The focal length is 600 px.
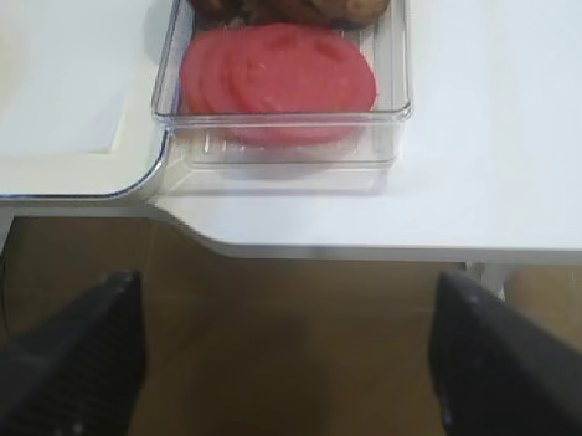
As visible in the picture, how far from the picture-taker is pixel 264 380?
106.3 centimetres

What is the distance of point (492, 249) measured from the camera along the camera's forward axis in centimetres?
30.7

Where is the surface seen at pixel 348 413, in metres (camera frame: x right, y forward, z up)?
(0.095, 1.025, -0.323)

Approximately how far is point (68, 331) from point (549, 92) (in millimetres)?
325

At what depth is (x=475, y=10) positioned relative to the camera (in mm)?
381

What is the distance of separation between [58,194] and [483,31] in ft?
0.88

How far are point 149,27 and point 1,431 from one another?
37.2cm

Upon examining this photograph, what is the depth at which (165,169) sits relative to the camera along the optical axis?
0.34 meters

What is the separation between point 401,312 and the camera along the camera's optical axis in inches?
42.98

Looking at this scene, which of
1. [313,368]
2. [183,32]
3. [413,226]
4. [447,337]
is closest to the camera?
[447,337]

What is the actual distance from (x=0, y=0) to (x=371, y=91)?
281mm

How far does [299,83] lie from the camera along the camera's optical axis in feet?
1.08

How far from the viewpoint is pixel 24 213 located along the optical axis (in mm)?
335

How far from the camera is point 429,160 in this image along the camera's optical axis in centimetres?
33.4

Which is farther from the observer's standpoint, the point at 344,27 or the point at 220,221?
the point at 344,27

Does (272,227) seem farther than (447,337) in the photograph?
Yes

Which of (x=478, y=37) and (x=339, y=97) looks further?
(x=478, y=37)

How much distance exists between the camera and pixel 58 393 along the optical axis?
0.08 meters

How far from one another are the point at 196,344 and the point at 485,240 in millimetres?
869

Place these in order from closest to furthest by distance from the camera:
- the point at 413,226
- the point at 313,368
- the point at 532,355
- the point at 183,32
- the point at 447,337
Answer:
the point at 532,355 < the point at 447,337 < the point at 413,226 < the point at 183,32 < the point at 313,368

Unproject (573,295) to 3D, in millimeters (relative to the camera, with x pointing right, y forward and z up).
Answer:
(492, 1069, -133)

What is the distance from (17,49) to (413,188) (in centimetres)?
27.9

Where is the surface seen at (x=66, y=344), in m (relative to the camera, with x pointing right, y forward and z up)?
(-0.032, 0.087, -0.018)
